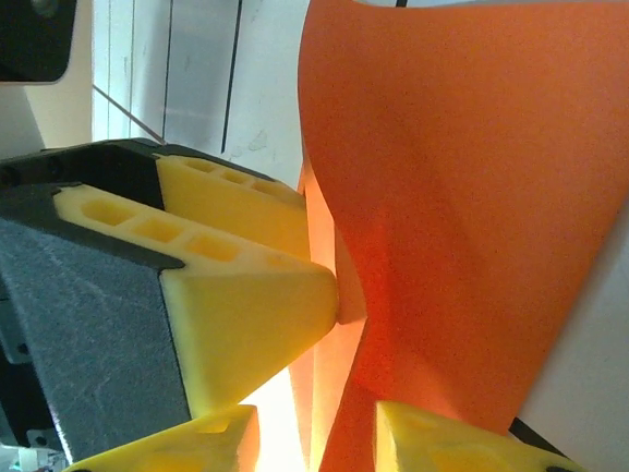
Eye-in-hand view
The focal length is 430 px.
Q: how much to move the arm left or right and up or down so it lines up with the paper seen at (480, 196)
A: Right 0.035 metres and up 0.045 metres
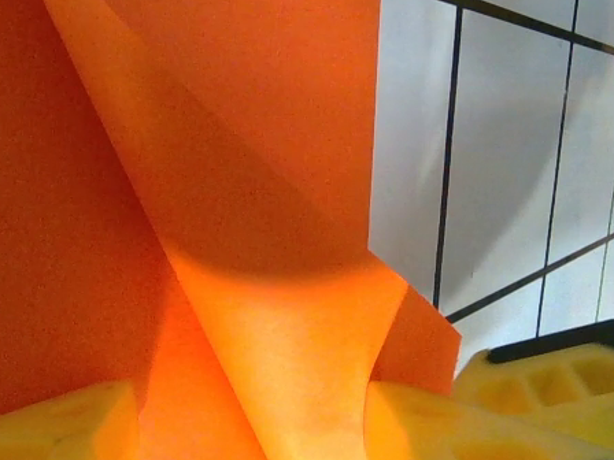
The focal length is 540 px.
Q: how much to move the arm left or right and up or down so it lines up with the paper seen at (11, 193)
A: Left 0.034 metres and up 0.040 metres
